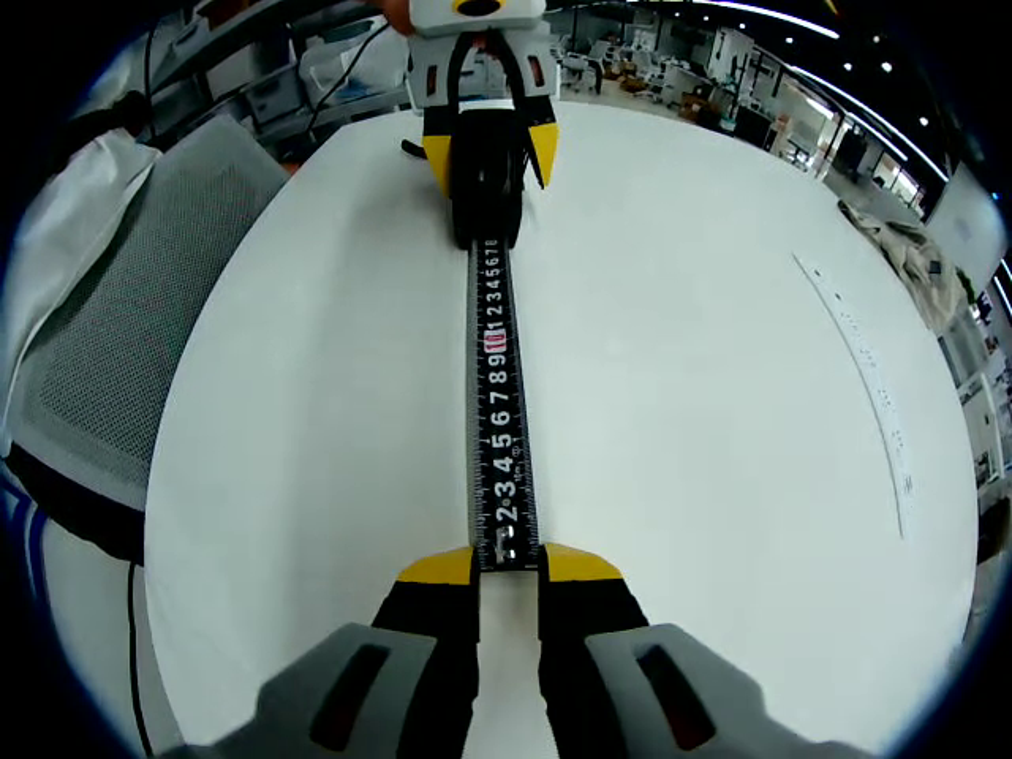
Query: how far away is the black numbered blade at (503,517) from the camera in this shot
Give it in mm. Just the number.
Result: 120
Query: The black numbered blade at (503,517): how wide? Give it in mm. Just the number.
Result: 23
